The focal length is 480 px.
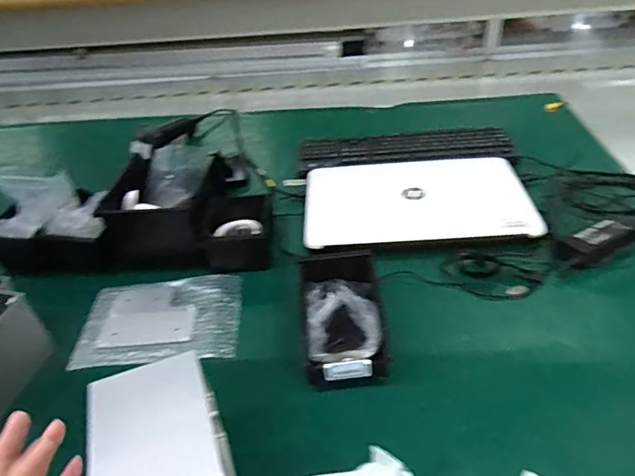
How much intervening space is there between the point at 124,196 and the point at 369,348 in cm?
44.6

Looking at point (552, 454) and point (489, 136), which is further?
point (489, 136)

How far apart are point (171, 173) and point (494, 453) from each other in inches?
25.31

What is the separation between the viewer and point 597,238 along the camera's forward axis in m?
0.70

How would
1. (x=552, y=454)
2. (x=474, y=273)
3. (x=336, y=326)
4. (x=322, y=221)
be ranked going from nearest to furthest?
(x=552, y=454) < (x=336, y=326) < (x=474, y=273) < (x=322, y=221)

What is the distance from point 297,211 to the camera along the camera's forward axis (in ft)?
2.92

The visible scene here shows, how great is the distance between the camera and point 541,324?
0.66 meters

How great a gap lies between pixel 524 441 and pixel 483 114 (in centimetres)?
85.4

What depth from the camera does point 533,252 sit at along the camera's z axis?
0.75 meters

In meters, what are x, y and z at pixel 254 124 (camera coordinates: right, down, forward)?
(-0.153, -0.275, 1.182)

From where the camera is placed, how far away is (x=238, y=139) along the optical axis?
1.12 metres

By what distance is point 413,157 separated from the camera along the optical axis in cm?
97.7

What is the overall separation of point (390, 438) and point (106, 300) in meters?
0.46

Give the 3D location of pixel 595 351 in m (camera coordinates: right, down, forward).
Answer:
(0.374, 0.153, 0.637)

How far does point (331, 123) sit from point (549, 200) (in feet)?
1.94

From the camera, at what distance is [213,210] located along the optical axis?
819 millimetres

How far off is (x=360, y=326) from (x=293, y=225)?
302mm

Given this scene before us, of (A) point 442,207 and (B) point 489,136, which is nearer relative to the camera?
(A) point 442,207

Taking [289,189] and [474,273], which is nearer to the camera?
[474,273]

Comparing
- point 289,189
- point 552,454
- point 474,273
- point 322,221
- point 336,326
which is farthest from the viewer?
point 289,189

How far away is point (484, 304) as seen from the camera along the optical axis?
0.69 meters

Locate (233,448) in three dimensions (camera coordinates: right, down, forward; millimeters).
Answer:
(-97, 244, 553)

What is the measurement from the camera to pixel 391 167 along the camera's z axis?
950 mm
